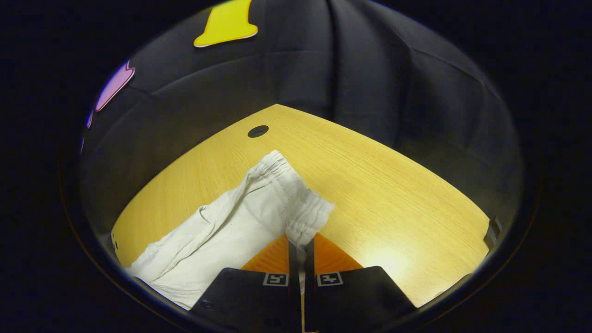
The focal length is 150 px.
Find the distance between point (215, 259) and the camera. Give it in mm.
I'd say 149 mm.
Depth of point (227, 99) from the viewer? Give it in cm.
It's roughly 35.6 cm from the lens.
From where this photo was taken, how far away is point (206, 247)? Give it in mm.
164 mm or so.
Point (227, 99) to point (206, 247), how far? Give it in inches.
~16.6 in
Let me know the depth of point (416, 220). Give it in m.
Estimated at 0.140 m.
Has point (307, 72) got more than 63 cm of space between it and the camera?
no
